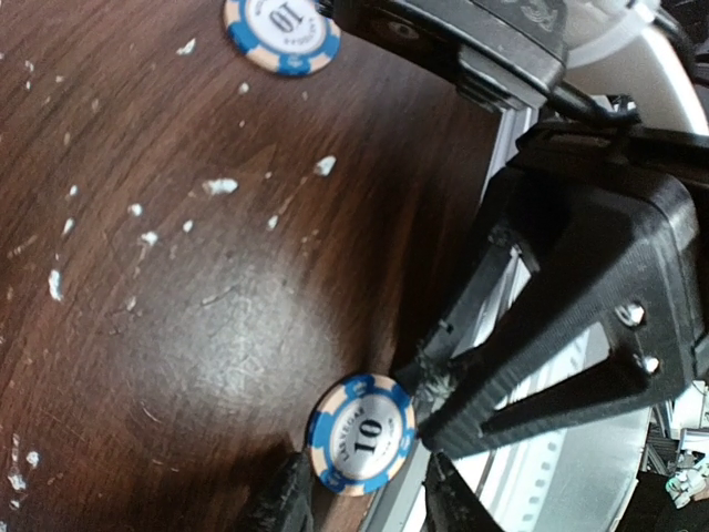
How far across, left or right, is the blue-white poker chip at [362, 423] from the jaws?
Left 0.2 cm
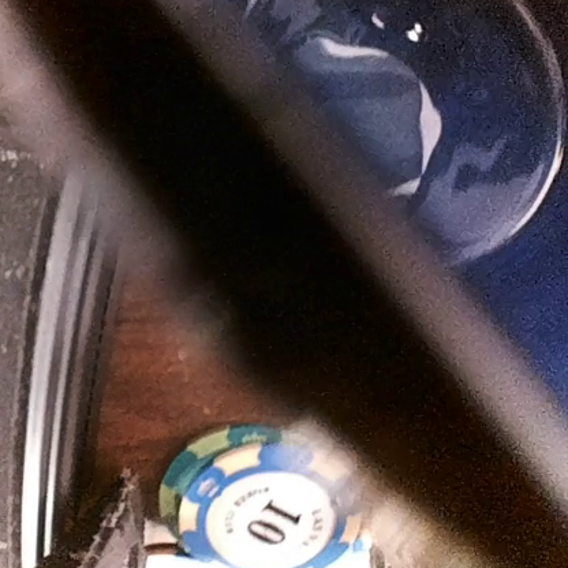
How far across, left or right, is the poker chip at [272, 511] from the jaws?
Right 0.4 cm
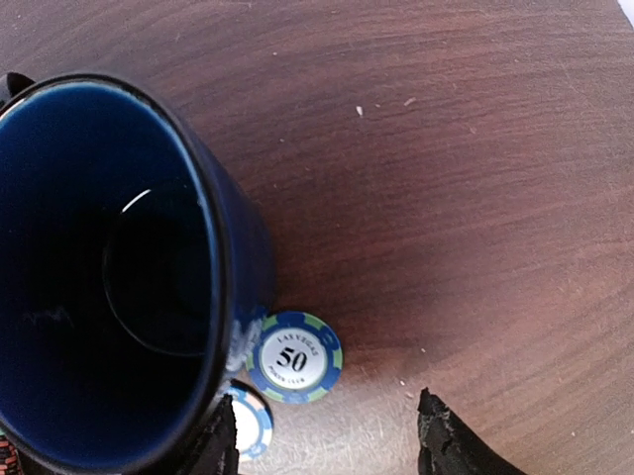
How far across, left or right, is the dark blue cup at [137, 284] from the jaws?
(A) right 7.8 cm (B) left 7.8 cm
(B) left 7.8 cm
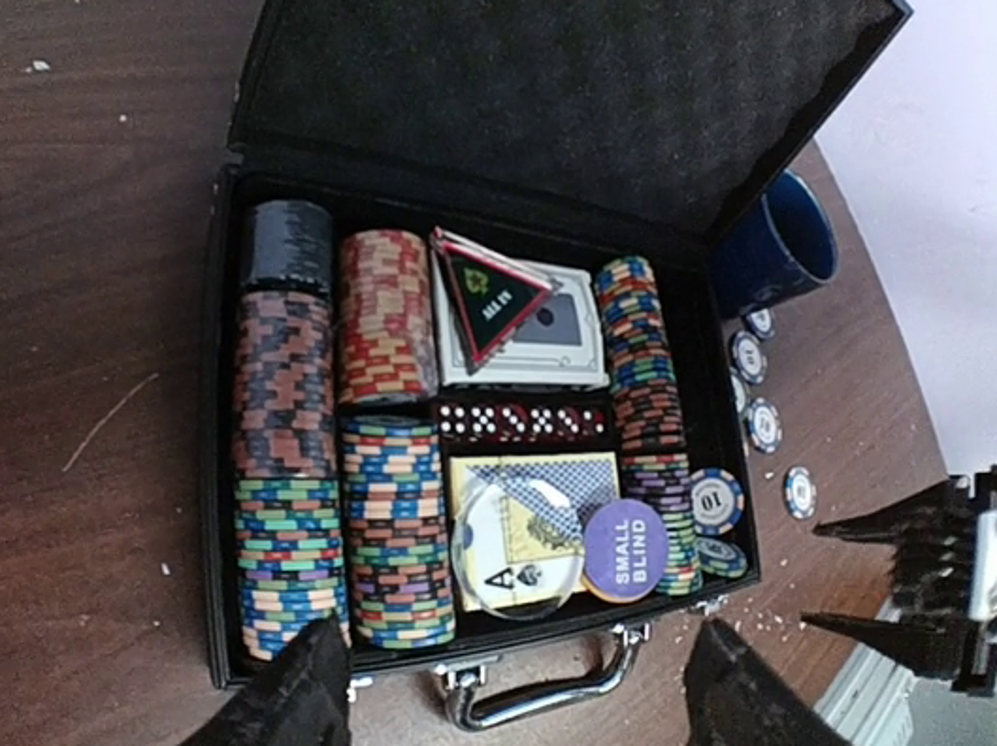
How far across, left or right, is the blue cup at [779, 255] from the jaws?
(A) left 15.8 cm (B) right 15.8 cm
(B) right 15.8 cm
